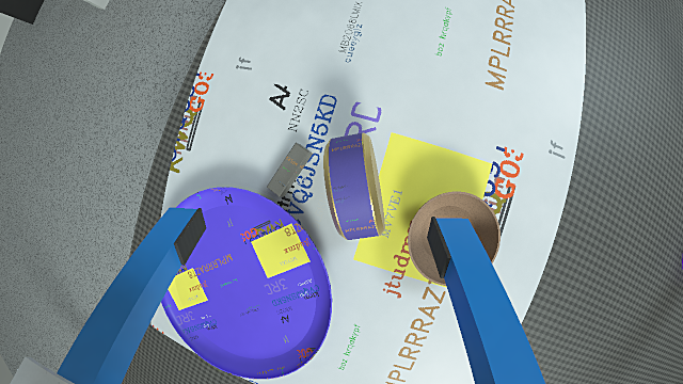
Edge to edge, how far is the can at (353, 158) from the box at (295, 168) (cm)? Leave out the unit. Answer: 2.7
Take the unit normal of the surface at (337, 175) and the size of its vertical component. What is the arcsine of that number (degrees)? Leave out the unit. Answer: 78
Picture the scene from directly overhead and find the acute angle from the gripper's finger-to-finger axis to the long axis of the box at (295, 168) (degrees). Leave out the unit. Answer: 57
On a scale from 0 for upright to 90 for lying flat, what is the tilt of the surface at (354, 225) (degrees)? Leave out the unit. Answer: 48
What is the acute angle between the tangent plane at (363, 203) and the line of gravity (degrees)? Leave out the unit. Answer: 73
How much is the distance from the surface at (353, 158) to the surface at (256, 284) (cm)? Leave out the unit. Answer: 18.5
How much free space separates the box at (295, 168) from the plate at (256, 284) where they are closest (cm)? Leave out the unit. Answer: 0.7
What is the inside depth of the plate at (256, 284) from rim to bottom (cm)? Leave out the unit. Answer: 1.6
